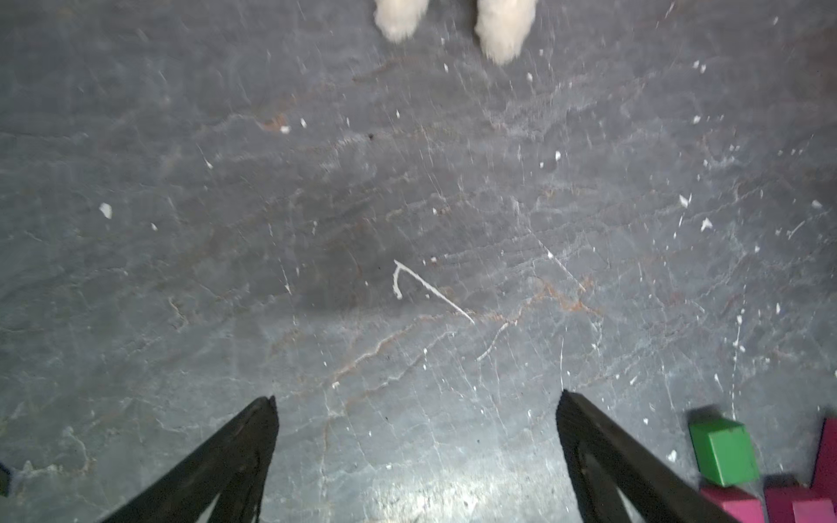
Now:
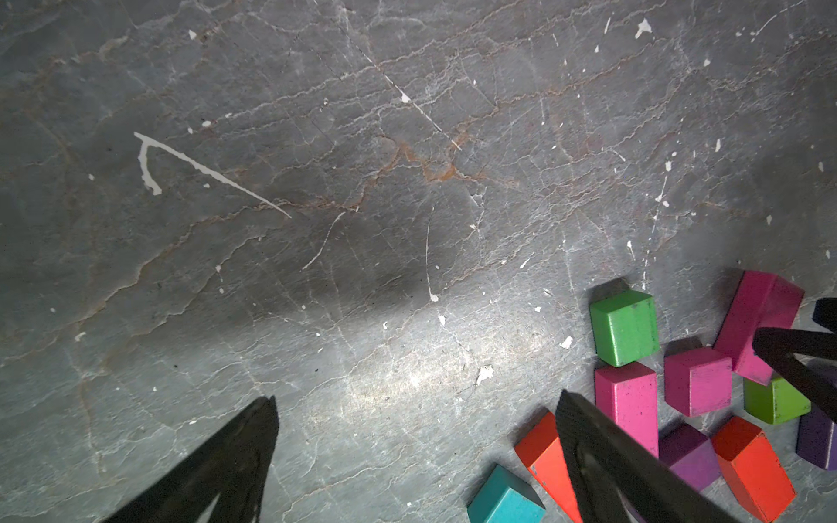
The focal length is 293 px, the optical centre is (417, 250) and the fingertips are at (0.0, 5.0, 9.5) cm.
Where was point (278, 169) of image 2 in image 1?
[470, 290]
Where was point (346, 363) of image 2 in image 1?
[499, 439]
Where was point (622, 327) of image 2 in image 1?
[723, 449]
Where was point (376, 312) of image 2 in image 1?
[524, 401]
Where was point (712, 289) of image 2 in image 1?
[798, 430]
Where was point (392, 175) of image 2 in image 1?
[539, 302]
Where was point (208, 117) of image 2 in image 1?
[435, 255]
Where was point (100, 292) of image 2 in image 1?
[354, 356]
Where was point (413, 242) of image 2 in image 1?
[551, 351]
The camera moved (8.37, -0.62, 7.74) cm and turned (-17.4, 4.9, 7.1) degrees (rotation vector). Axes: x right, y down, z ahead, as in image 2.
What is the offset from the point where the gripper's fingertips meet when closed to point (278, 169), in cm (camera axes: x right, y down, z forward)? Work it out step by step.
Match in image 1: (470, 290)
Lens distortion: small
Without the rotation = (470, 290) rotated by (17.4, -4.9, -7.1) degrees = (444, 195)
Shift in x = 444 − 278 = 166 px
Pixels from centre = 444 − 417 = 27 px
Depth = (focal length × move right − pixels from centre × move ahead) / shift = (293 × 8.37 − 27 × 7.74) / 166 = (2452.41 − 208.98) / 166 = 2243.43 / 166 = 13.5 cm
Right of the camera ≈ -6.4 cm
Down from the camera ≈ -3.5 cm
Offset = (right, down, depth) − fingertips = (-6.4, -3.5, 13.5) − (0.0, 5.0, 9.5) = (-6.4, -8.5, 4.0) cm
Would the fingertips close on that exact spot? no
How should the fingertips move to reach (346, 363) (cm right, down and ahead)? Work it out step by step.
Match in image 1: (499, 439)
Lens distortion: small
Without the rotation = (499, 439) rotated by (17.4, -4.9, -7.1) degrees = (478, 321)
Shift in x = 478 − 346 = 132 px
Pixels from centre = 478 − 417 = 61 px
Depth = (focal length × move right − pixels from centre × move ahead) / shift = (293 × 8.37 − 61 × 7.74) / 132 = (2452.41 − 472.14) / 132 = 1980.27 / 132 = 15.0 cm
Right of the camera ≈ -3.6 cm
Down from the camera ≈ 5.4 cm
Offset = (right, down, depth) − fingertips = (-3.6, 5.4, 15.0) − (0.0, 5.0, 9.5) = (-3.6, 0.4, 5.5) cm
Would the fingertips close on that exact spot? no
